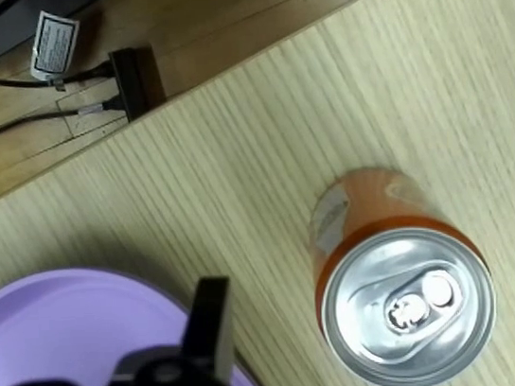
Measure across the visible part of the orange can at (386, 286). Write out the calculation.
Actual size ≈ 5.3 cm
Opposite edges: (328, 342), (452, 225)
Size in the image = sqrt((452 - 328)^2 + (342 - 225)^2) = 170 px
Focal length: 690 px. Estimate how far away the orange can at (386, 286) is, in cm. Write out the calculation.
Distance = focal length * actual size / size in the image = 690 * 5.3 / 170 = 21.5 cm
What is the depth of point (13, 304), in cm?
30.9
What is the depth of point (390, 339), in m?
0.216
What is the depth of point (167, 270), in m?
0.320
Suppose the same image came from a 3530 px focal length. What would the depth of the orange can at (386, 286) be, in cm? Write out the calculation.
Distance = focal length * actual size / size in the image = 3530 * 5.3 / 170 = 110.1 cm
